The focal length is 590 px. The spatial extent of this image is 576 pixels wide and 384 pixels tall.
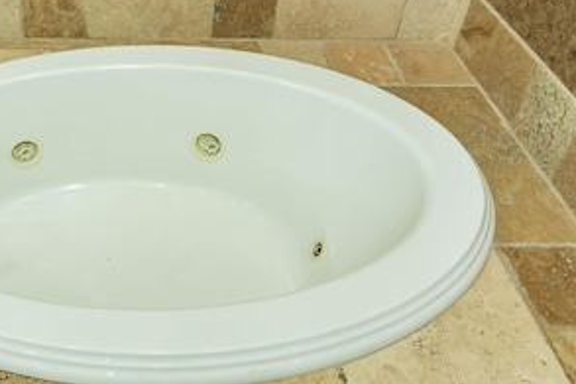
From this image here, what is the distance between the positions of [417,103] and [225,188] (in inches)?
20.5

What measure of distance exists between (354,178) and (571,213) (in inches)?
16.1

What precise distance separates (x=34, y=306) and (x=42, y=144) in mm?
688

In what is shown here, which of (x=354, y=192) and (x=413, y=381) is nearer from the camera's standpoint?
(x=413, y=381)

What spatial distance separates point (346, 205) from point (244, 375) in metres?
0.62

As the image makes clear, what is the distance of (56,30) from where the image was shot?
57.8 inches

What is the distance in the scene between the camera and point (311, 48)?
63.1 inches

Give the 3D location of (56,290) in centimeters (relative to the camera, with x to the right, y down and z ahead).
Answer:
(-54, 23, 131)

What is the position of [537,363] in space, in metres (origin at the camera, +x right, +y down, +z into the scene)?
(0.35, 0.24, 0.97)

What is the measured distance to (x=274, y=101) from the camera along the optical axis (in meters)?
1.42

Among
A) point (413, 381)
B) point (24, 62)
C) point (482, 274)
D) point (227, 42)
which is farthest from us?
point (227, 42)

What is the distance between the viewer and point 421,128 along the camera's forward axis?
1.31m

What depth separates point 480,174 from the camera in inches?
48.1

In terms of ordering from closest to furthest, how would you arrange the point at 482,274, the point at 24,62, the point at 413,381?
1. the point at 413,381
2. the point at 482,274
3. the point at 24,62

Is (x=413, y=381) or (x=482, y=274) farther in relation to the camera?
(x=482, y=274)

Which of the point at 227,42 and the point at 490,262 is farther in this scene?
the point at 227,42

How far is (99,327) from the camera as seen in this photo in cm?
82

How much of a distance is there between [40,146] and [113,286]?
0.41 m

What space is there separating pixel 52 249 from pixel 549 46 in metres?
1.20

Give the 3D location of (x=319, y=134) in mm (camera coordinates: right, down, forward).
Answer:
(65, -137, 1422)

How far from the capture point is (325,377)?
885mm

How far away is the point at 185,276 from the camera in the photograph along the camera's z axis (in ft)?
4.59

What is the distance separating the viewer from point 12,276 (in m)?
1.31
